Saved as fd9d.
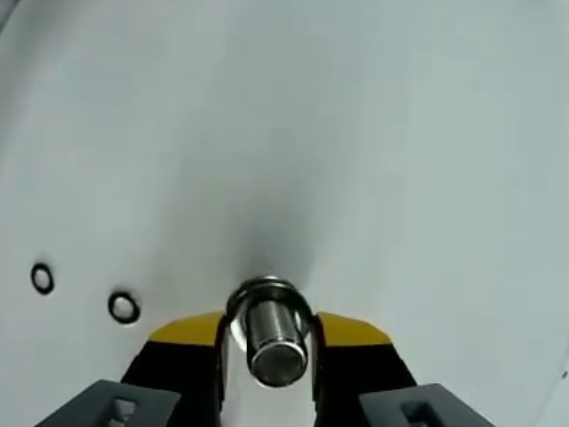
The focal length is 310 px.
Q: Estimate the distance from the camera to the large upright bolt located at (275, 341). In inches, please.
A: around 3.4 inches
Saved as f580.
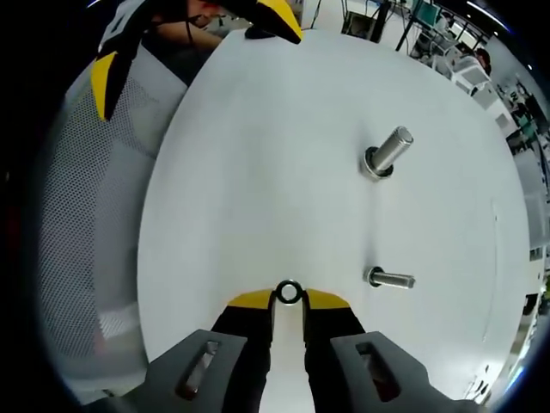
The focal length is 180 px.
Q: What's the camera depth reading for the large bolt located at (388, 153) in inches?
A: around 5.2 inches
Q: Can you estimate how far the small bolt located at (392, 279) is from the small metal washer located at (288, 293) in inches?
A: around 3.2 inches
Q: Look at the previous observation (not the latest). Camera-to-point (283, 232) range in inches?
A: around 5.9 inches
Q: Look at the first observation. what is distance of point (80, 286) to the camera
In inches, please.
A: around 5.4 inches
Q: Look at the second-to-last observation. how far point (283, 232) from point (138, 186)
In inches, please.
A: around 3.0 inches
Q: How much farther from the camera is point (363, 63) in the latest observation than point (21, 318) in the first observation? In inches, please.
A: 4.2 inches
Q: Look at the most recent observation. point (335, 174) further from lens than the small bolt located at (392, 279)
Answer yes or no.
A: yes
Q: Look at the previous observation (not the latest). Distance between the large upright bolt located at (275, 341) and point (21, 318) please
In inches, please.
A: around 6.6 inches
